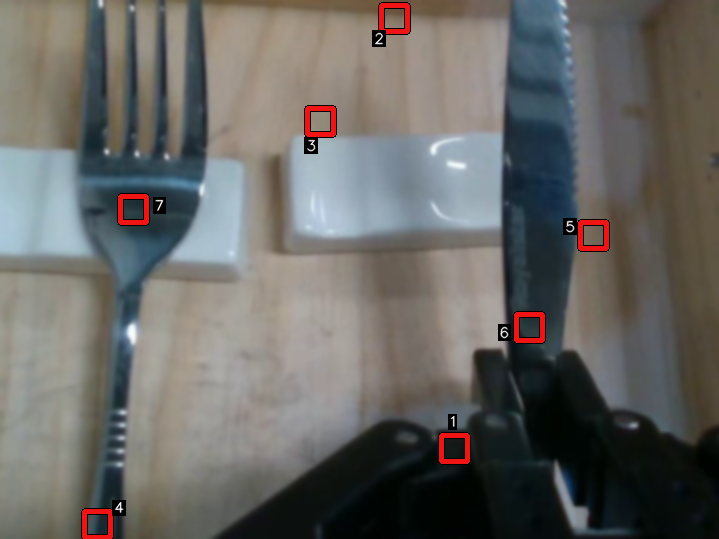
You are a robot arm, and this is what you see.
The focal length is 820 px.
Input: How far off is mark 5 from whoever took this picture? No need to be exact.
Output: About 10 inches.
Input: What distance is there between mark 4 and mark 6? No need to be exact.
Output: 5 inches
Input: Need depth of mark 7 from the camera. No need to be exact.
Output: About 9 inches.
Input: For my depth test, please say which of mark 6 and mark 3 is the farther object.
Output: Mark 3 is the more distant one.
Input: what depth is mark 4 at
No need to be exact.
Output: Maybe 9 inches.
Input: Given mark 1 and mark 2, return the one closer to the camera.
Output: Closer: mark 1
